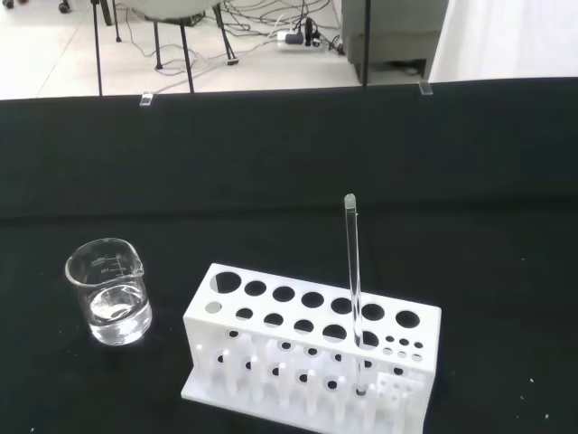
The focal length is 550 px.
depth gap pixel column 332, row 99 vs pixel column 256, row 228 ... 245 millimetres
closer to viewer pixel column 226, row 237 vs pixel column 451, row 86 ... Pixel column 226, row 237
pixel column 530, row 93 distance from lens ... 969 millimetres
camera range to pixel column 256, row 35 ... 3061 millimetres
pixel column 130, row 312 depth from viewpoint ... 571 millimetres
Euclidean pixel column 451, row 86–pixel column 530, row 93 ... 134 millimetres
